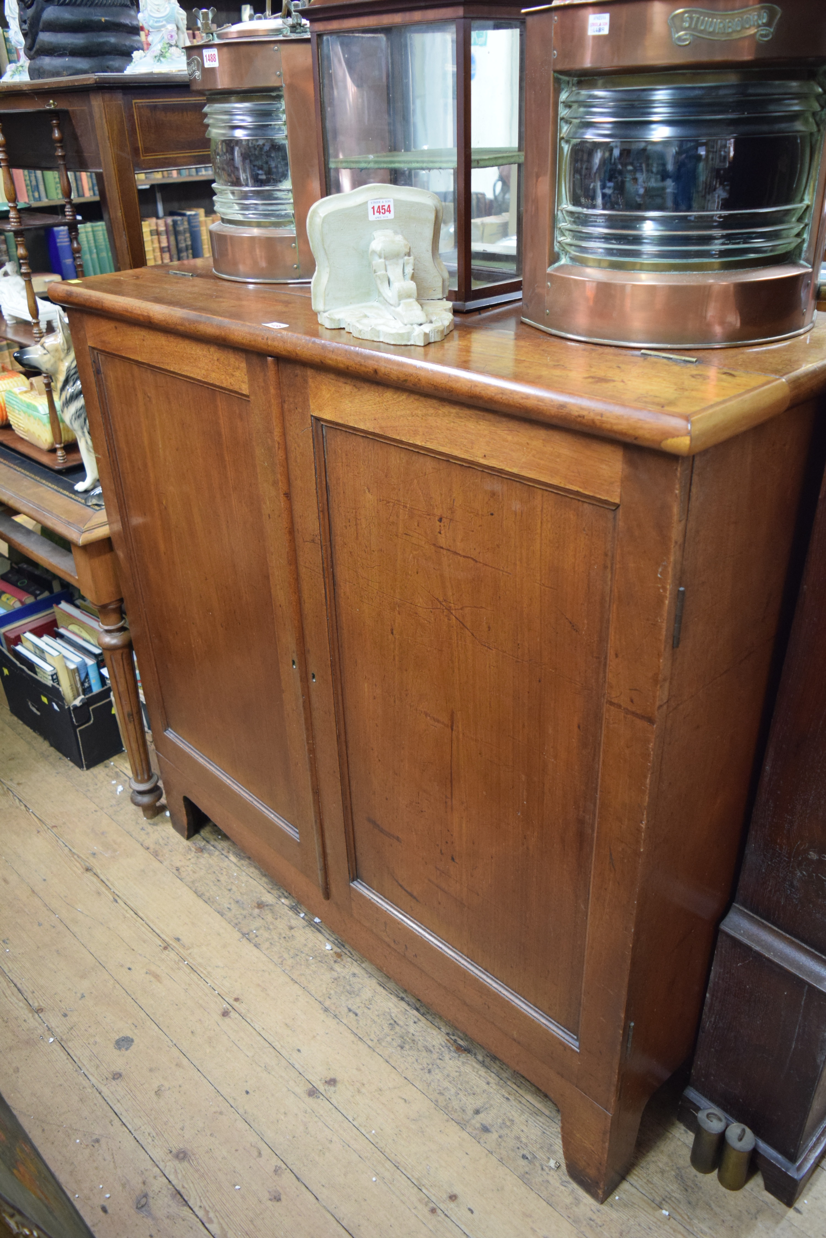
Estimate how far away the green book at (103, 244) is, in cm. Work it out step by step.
Edge pixels: (97, 221), (107, 273)
True size ≈ 18.9 cm
Size in pixels = √((107 − 97)² + (273 − 221)²) = 53 px
Focal length ≈ 940 px
Distance = focal length × true size ÷ size in pixels = 940 × 18.9 ÷ 53 = 335.2 cm
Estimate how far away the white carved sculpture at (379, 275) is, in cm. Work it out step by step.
Edge pixels: (379, 184), (379, 342)
True size ≈ 18.9 cm
Size in pixels = 342 − 184 = 158 px
Distance = focal length × true size ÷ size in pixels = 940 × 18.9 ÷ 158 = 112.4 cm
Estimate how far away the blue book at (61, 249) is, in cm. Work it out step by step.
Edge pixels: (55, 227), (65, 279)
True size ≈ 19.6 cm
Size in pixels = √((65 − 55)² + (279 − 227)²) = 53 px
Distance = focal length × true size ÷ size in pixels = 940 × 19.6 ÷ 53 = 347.6 cm
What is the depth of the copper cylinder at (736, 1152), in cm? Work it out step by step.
Edge pixels: (742, 1124), (730, 1189)
True size ≈ 9.4 cm
Size in pixels = √((742 − 730)² + (1189 − 1124)²) = 66 px
Distance = focal length × true size ÷ size in pixels = 940 × 9.4 ÷ 66 = 133.9 cm
